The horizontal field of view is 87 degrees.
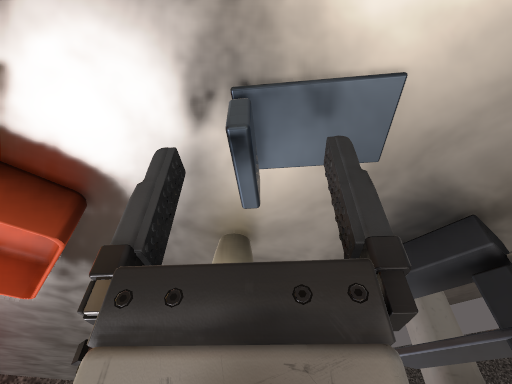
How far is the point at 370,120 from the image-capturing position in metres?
0.14

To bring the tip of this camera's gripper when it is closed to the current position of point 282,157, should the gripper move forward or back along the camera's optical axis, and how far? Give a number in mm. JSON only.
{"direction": "forward", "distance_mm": 26}

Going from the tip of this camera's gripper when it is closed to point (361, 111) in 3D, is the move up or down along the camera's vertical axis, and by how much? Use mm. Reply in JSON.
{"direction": "up", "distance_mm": 22}

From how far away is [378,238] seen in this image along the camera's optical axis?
0.08 meters

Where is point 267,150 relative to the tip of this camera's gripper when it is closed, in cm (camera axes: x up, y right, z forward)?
(0.6, 0.8, 2.2)

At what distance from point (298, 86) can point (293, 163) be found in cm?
4.7

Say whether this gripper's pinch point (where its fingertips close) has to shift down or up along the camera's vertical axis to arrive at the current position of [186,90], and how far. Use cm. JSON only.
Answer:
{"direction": "up", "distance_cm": 3.1}

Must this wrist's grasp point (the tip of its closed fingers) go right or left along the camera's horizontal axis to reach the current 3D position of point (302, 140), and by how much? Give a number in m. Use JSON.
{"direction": "right", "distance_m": 0.027}

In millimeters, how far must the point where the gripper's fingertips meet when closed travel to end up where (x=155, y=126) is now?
56

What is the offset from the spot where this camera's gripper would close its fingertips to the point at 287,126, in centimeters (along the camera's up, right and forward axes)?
(1.6, 1.8, 1.0)

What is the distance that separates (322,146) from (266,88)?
4.6 centimetres

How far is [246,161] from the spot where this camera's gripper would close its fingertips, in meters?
0.01

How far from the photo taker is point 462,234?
0.20 metres

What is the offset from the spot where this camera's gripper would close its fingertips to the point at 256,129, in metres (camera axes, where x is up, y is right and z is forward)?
(0.015, 0.002, 0.012)

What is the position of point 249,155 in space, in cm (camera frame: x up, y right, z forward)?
(1.6, -0.3, 11.5)

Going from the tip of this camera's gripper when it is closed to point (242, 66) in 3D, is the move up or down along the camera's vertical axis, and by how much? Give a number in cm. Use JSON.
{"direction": "up", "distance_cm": 3.8}

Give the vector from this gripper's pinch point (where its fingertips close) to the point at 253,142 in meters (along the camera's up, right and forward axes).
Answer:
(0.004, 0.001, -0.011)

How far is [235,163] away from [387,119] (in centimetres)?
8.1

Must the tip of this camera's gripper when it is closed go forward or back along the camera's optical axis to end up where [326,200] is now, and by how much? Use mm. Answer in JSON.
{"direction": "forward", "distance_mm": 59}

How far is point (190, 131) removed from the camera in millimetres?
146
